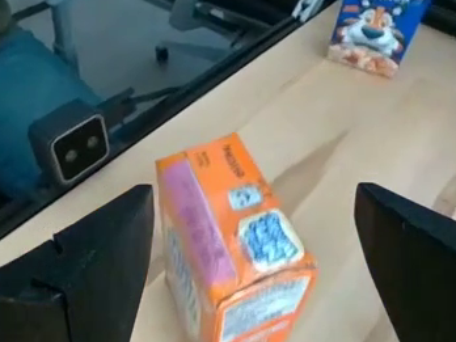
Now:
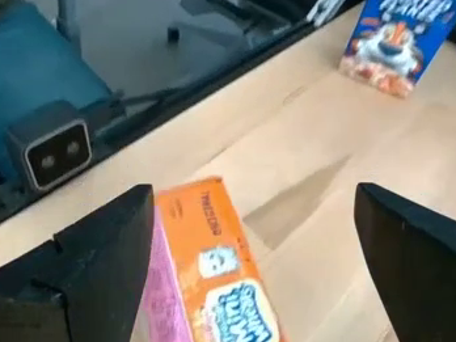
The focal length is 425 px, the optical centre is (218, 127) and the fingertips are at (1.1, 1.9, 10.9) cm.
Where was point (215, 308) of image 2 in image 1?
[247, 233]
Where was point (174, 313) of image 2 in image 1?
[213, 240]
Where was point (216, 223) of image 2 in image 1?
[239, 168]
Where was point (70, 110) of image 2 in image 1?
[87, 106]
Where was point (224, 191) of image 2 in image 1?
[242, 144]
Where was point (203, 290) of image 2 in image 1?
[235, 219]
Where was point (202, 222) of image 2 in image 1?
[226, 168]
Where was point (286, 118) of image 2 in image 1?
[285, 105]
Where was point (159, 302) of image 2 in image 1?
[198, 233]
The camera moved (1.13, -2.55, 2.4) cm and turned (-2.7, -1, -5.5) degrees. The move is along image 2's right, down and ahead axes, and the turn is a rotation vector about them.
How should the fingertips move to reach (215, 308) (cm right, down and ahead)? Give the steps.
In image 1: (247, 233)
Lens distortion: small
Corrected for the turn = (247, 233) rotated by (2.7, 1, 5.5) degrees = (245, 215)
Disparity in y = 215 - 308 = -93 px
Pixels from centre = 215 - 127 = 88 px
Depth = (focal length * move down - pixels from centre * move ahead) / disparity = (425 * (-2.55) - 88 * 2.4) / (-93) = (-1083.75 - 211.2) / (-93) = -1294.95 / (-93) = 13.9 cm
Right of the camera = (x - centre x) * depth / focal length = (215 - 218) * 13.9 / 425 = -0.1 cm
Down from the camera = (y - centre y) * depth / focal length = (308 - 127) * 13.9 / 425 = 5.9 cm
Offset = (right, down, depth) - fingertips = (-0.1, 5.9, 13.9) - (1.1, 1.9, 10.9) = (-1.2, 4.0, 3.0) cm
Would closing now pinch that exact spot? no
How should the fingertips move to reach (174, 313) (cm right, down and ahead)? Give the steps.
In image 1: (213, 240)
Lens distortion: small
Corrected for the turn = (213, 240) rotated by (2.7, 1, 5.5) degrees = (211, 218)
Disparity in y = 218 - 313 = -95 px
Pixels from centre = 218 - 127 = 91 px
Depth = (focal length * move down - pixels from centre * move ahead) / disparity = (425 * (-2.55) - 91 * 2.4) / (-95) = (-1083.75 - 218.4) / (-95) = -1302.15 / (-95) = 13.7 cm
Right of the camera = (x - centre x) * depth / focal length = (174 - 218) * 13.7 / 425 = -1.4 cm
Down from the camera = (y - centre y) * depth / focal length = (313 - 127) * 13.7 / 425 = 6.0 cm
Offset = (right, down, depth) - fingertips = (-1.4, 6.0, 13.7) - (1.1, 1.9, 10.9) = (-2.5, 4.1, 2.8) cm
Would closing now pinch that exact spot? no
